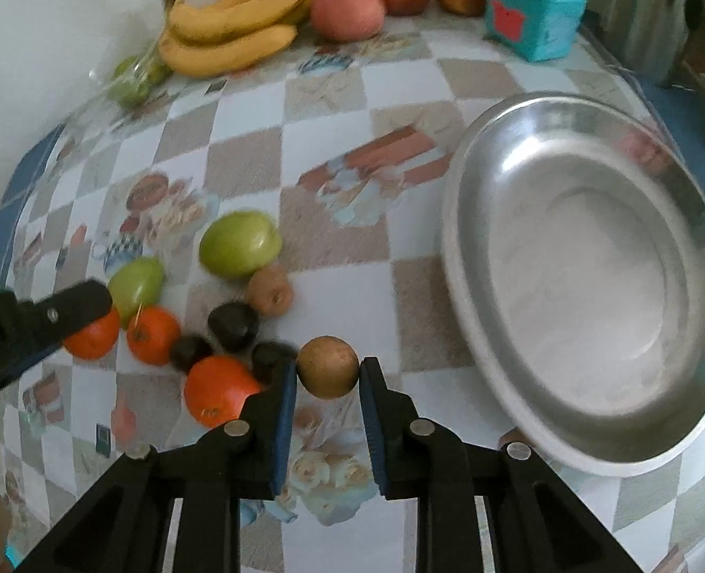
Give me the depth of the small round brown fruit at x=328, y=368. (Unit: centimetres)

11.7 centimeters.

Quick one: depth of the fuzzy kiwi at x=271, y=291, in centimetres?

15.9 centimeters.

Taking depth into account, what's the distance between pixel x=415, y=160 and the small round brown fruit at x=328, y=368, in centimetres?

14.2 centimeters.

Compare the depth of the bare steel dish at x=463, y=259 and pixel x=195, y=121. Which is farther?

Pixel x=195, y=121.

How distant is the bare steel dish at x=463, y=259 from the fuzzy kiwi at x=271, y=291, in centimetres?

9.3 centimeters.

distance from camera to pixel x=348, y=331, in centimetres?

16.7 centimeters.

Find the distance between pixel x=433, y=391 and the camera. (Unit: centimetres)

15.1 centimeters.

